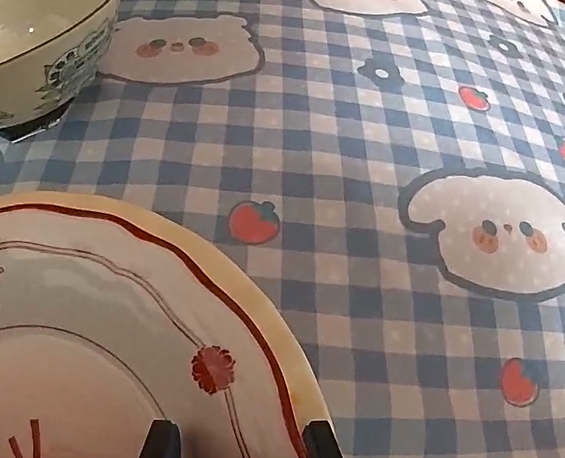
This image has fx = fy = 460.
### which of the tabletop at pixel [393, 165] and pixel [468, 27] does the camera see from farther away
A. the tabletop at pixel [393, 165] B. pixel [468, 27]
B

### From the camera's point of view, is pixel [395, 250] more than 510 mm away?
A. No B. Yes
A

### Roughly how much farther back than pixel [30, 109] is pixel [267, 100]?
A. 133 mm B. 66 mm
B

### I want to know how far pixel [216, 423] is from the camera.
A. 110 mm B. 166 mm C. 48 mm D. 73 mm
A

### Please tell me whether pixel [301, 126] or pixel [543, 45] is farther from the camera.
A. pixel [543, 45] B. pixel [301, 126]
A

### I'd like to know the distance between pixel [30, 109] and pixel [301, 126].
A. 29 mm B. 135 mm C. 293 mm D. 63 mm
B

